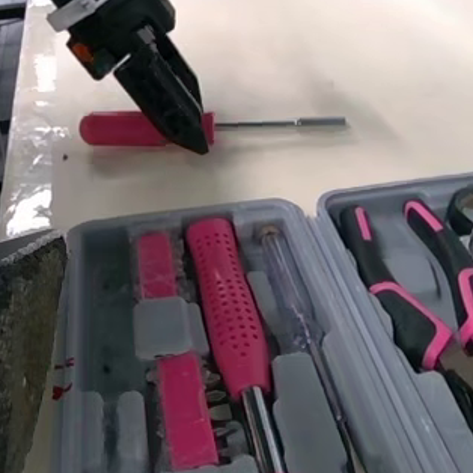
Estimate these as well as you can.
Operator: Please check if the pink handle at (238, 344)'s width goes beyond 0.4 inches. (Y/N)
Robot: Y
